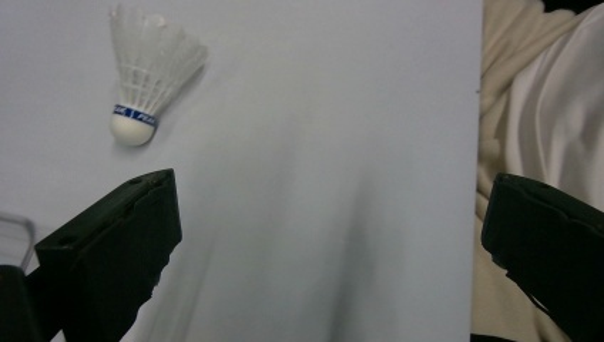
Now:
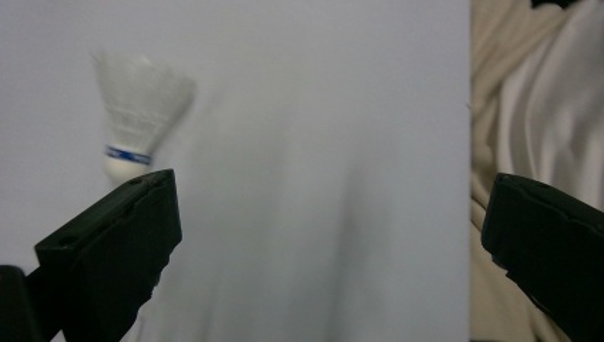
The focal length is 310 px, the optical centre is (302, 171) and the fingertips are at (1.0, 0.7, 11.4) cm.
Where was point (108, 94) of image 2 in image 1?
[121, 51]
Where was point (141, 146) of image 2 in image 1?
[150, 106]
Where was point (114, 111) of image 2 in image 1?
[125, 68]
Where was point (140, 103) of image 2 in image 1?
[151, 61]
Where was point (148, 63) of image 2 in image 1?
[162, 20]
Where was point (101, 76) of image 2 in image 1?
[115, 30]
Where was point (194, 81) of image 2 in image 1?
[206, 47]
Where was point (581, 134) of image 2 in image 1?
[593, 126]
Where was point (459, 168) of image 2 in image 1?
[466, 167]
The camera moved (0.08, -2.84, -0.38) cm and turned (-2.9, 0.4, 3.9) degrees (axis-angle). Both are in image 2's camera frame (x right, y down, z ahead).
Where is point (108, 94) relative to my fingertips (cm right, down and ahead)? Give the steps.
In image 1: (121, 51)
Lens distortion: small
Without the rotation = (121, 51) rotated by (2.9, -0.4, -3.9) degrees = (106, 45)
Parallax in y = 45 - 94 = -49 px
Pixels from centre = 45 - 171 = -126 px
Depth = (focal length * move down - pixels from centre * move ahead) / parallax = (310 * (-2.84) - (-126) * (-0.38)) / (-49) = (-880.4 - 47.88) / (-49) = -928.28 / (-49) = 18.9 cm
Right of the camera = (x - centre x) * depth / focal length = (108 - 302) * 18.9 / 310 = -11.8 cm
Down from the camera = (y - centre y) * depth / focal length = (94 - 171) * 18.9 / 310 = -4.7 cm
Offset = (right, down, depth) - fingertips = (-11.8, -4.7, 18.9) - (1.0, 0.7, 11.4) = (-12.8, -5.4, 7.5) cm
Between the fingers? no
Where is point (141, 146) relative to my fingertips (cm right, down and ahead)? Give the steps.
In image 1: (150, 106)
Lens distortion: small
Without the rotation = (150, 106) rotated by (2.9, -0.4, -3.9) degrees = (141, 100)
Parallax in y = 100 - 146 = -46 px
Pixels from centre = 100 - 171 = -71 px
Depth = (focal length * move down - pixels from centre * move ahead) / parallax = (310 * (-2.84) - (-71) * (-0.38)) / (-46) = (-880.4 - 26.98) / (-46) = -907.38 / (-46) = 19.7 cm
Right of the camera = (x - centre x) * depth / focal length = (141 - 302) * 19.7 / 310 = -10.2 cm
Down from the camera = (y - centre y) * depth / focal length = (146 - 171) * 19.7 / 310 = -1.6 cm
Offset = (right, down, depth) - fingertips = (-10.2, -1.6, 19.7) - (1.0, 0.7, 11.4) = (-11.2, -2.3, 8.3) cm
Between the fingers? no
